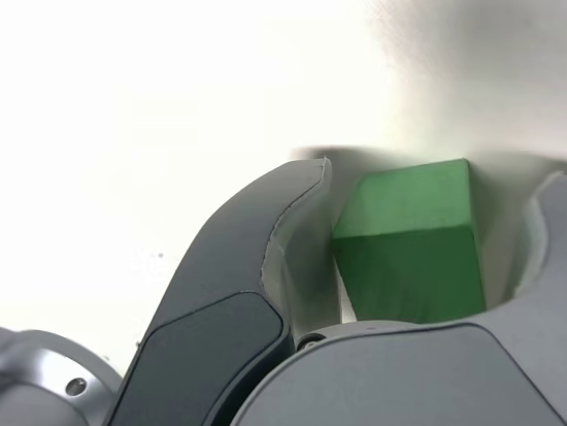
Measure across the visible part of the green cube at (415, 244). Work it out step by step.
True size ≈ 4.1 cm
Endpoints: (335, 255), (476, 237)
Apparent size = sqrt((476 - 335)^2 + (255 - 237)^2) = 142 px
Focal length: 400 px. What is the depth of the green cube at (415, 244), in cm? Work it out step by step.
Depth = focal length * true size / apparent size = 400 * 4.1 / 142 = 11.5 cm
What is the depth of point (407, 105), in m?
0.132
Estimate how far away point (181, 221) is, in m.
0.186
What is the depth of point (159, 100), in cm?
15.6
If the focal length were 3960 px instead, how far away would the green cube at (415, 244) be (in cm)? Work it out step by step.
Depth = focal length * true size / apparent size = 3960 * 4.1 / 142 = 114.3 cm
